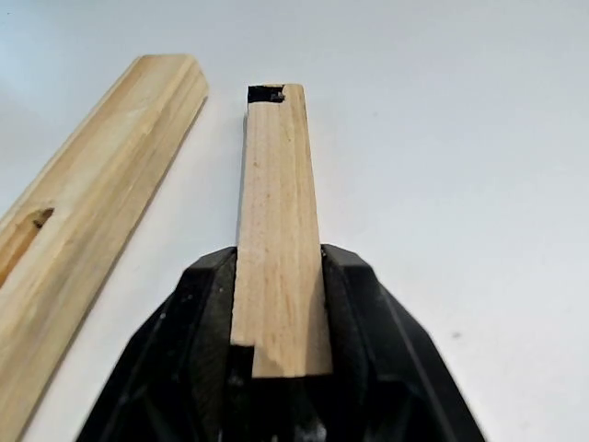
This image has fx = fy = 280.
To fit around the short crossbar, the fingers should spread 1.1 inches.
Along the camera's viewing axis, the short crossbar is 3.8 inches out.
